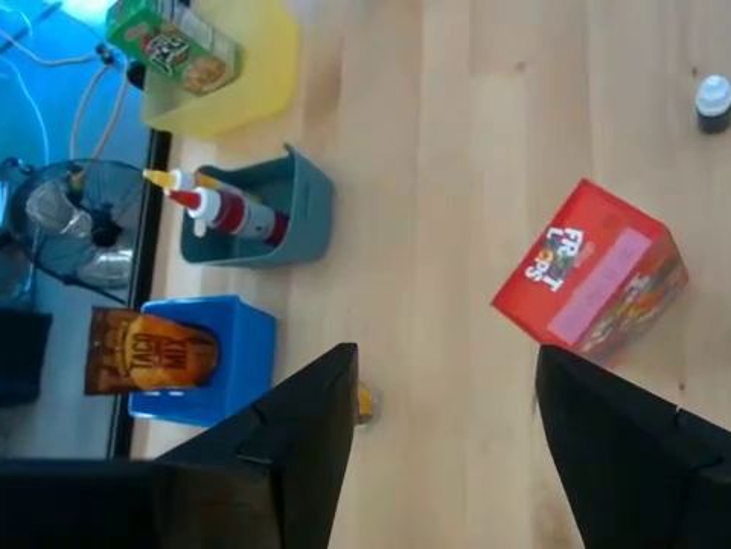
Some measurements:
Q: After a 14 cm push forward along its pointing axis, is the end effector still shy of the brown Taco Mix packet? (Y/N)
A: Y.
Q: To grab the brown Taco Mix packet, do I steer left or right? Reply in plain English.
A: The answer is left.
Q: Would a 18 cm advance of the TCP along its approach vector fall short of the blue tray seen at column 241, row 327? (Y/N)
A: Y.
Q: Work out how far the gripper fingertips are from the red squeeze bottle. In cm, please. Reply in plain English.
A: It's 37 cm.
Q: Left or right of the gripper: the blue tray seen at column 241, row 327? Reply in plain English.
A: Left, I think.
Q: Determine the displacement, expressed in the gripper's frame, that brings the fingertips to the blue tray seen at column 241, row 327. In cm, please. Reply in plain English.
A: It's 15 cm left, 13 cm down and 29 cm forward in the gripper's frame.
